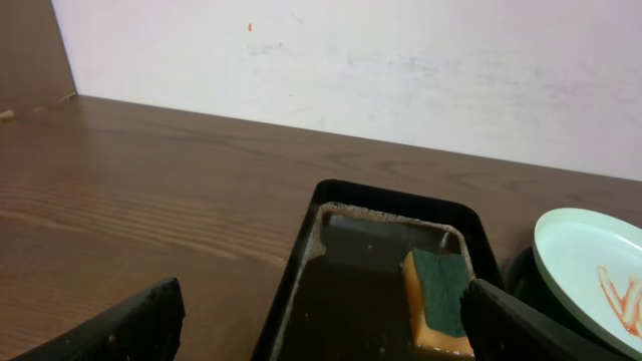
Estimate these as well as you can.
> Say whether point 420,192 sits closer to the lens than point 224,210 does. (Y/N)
N.
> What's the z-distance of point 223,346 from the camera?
243 mm.
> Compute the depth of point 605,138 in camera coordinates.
558 mm.
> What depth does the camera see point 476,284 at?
90 mm.
